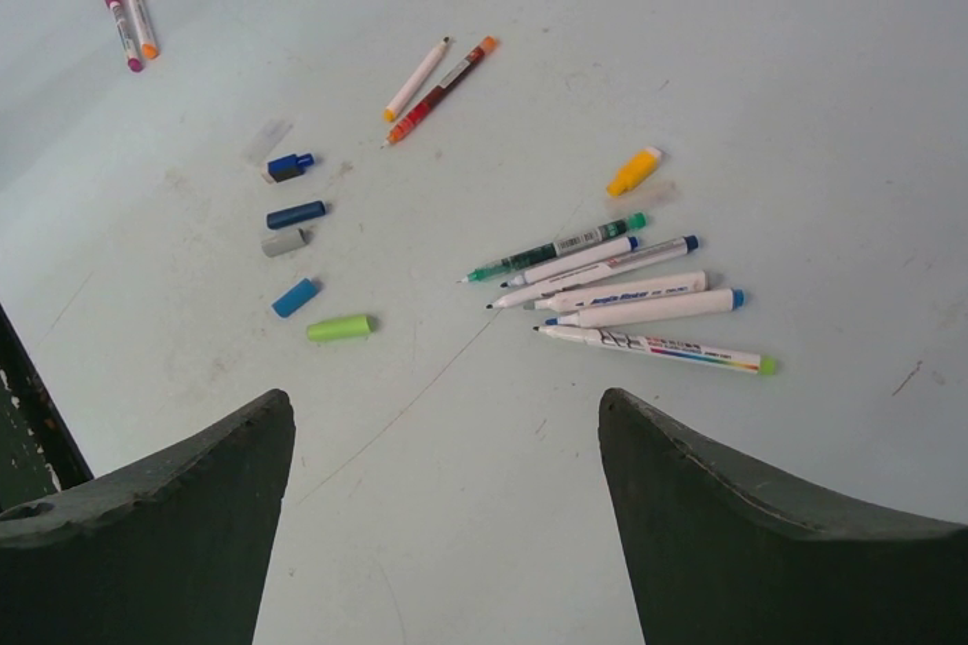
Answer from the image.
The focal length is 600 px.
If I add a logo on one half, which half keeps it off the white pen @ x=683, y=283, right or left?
left

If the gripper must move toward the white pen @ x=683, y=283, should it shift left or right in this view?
right

